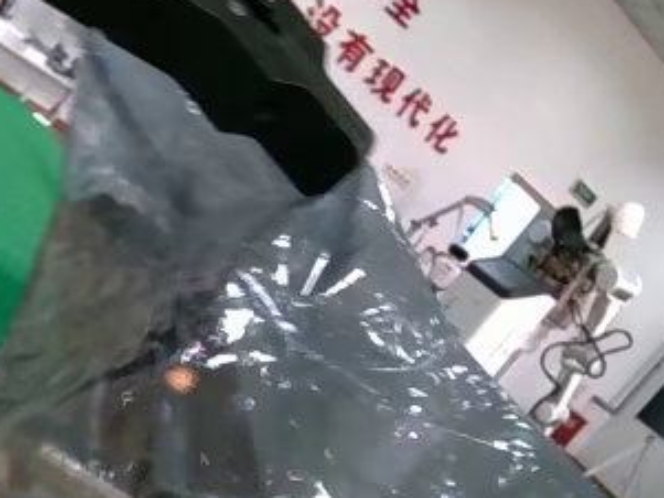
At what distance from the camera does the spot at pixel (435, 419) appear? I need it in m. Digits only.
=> 0.17
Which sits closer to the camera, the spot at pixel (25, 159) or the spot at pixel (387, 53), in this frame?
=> spot at pixel (25, 159)
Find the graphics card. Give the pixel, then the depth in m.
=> No graphics card visible.
